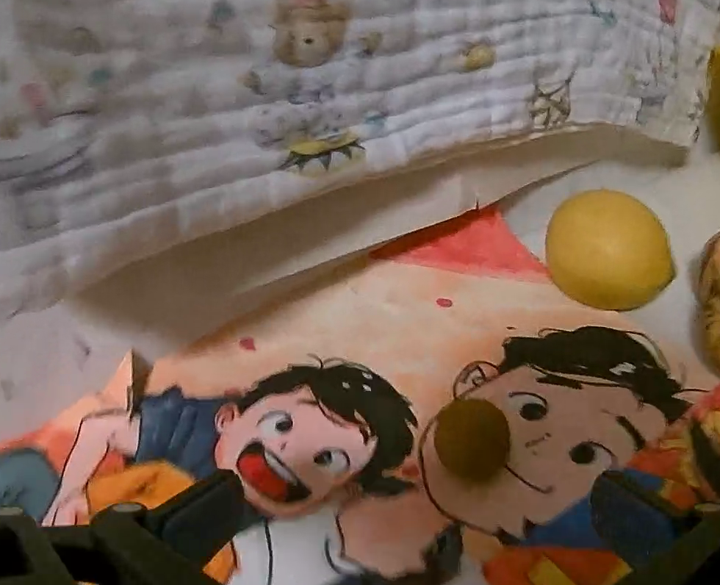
Depth reading at the surface at <228, 51>, in centimetres? Round it.
16 centimetres

I'm wondering how far the surface at <262, 315> is from the surface at <8, 243>. Measure in centimetres. Round it.
14 centimetres

Measure the straight-line distance from the surface at <228, 51> to the surface at <15, 405>. Measure in centimetres. Round it.
18 centimetres

Could you tell me how far apart the surface at <42, 126> and the surface at <577, 473> really are, in centimetres? Round it.
20 centimetres

Is the surface at <8, 243> at a shallower depth than the surface at <262, 315>? Answer yes or no.
yes

Depth reading at the surface at <42, 126>, in centimetres? Round it.
12 centimetres

